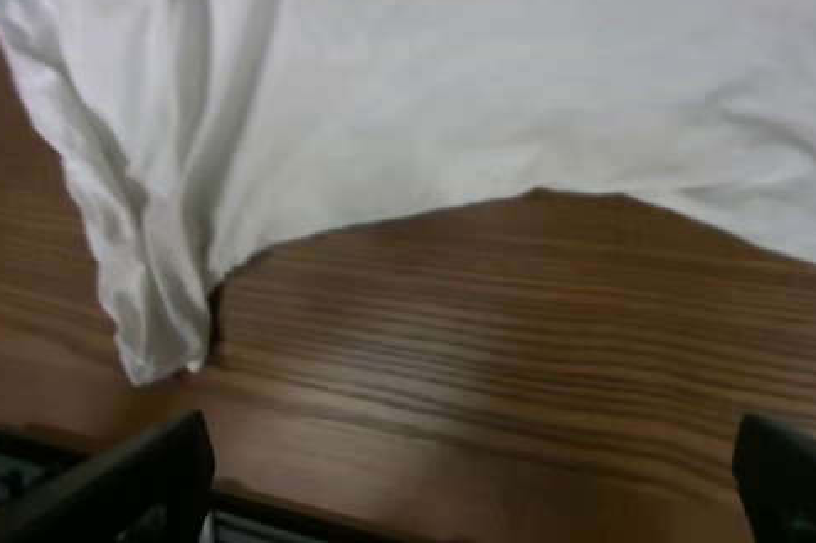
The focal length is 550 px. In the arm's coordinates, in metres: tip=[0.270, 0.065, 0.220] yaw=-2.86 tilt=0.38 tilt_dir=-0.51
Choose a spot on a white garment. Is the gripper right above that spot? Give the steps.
White garment: at (285, 89)
Where the gripper would land: (595, 239)
Gap right in the picture ≈ -0.199 m
Gap up in the picture ≈ 0.089 m
Picture right, in the arm's axes = (cos(yaw), sin(yaw)) = (cos(-2.86), sin(-2.86)) = (-0.961, -0.278)
Picture up, in the arm's axes = (-sin(yaw), cos(yaw)) = (0.278, -0.961)
Move = gap right × picture right + gap up × picture up = -0.199 × (-0.961, -0.278) + 0.089 × (0.278, -0.961) = (0.216, -0.030) m
New position = tip + move = (0.270, 0.065) + (0.216, -0.030) = (0.486, 0.035) m
Length of the move = √(0.216² + (-0.030)²) = 0.218 m
Lined up (within 0.02 m)? 0.218 ≥ 0.02, so no
